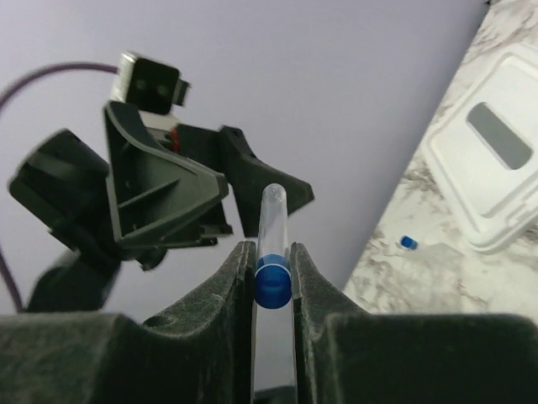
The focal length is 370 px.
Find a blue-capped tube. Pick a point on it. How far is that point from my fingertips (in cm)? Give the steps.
Where the fingertips would meet: at (274, 250), depth ≈ 14.9 cm
Blue-capped tube: at (273, 292), depth ≈ 11.6 cm
Forward = object depth − fingertip depth = 11.6 − 14.9 = -3.3 cm
Right of the fingertips ≈ 0.1 cm
Down from the fingertips ≈ 0.9 cm
Distance = √(forward² + right² + down²) = √((-3.3)² + 0.1² + 0.9²) = 3.4 cm
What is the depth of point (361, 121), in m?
0.704
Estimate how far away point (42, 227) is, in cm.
60.4
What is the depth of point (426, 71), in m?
0.716
